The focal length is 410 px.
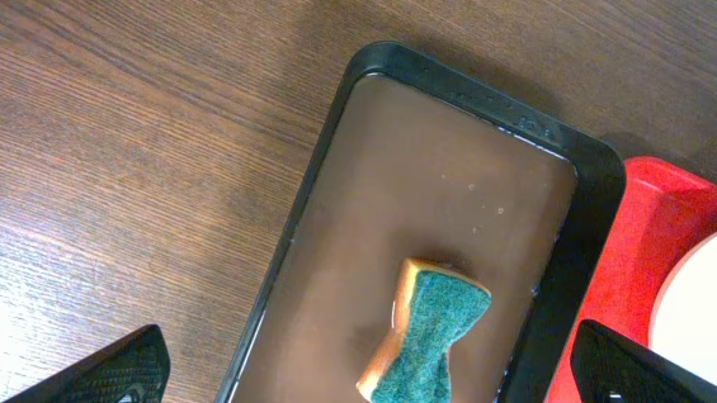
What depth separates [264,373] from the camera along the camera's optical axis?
0.260 metres

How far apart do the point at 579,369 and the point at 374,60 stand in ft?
0.658

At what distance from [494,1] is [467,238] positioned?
0.542ft

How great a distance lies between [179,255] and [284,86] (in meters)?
0.122

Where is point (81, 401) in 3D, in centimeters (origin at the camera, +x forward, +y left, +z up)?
(7.0, 4.6, -3.3)

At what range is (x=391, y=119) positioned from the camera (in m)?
0.267

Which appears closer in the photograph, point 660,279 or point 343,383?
point 343,383

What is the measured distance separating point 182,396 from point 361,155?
0.610ft

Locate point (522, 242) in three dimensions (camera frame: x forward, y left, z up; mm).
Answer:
(283, -114, -29)

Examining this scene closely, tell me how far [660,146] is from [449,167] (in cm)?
17.2

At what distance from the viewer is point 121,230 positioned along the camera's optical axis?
0.248 metres

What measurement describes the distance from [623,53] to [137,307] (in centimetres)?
37.6

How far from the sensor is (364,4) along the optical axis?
0.267 m

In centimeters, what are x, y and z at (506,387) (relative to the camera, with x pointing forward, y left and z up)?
(27.8, -10.2, -12.8)

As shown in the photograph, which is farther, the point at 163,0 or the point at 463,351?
the point at 463,351

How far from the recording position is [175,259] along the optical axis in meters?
0.253

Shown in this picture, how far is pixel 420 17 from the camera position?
0.894 feet

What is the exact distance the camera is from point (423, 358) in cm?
24.2

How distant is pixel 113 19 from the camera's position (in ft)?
0.804

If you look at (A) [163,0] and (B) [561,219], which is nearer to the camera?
(A) [163,0]

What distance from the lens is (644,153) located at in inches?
11.83
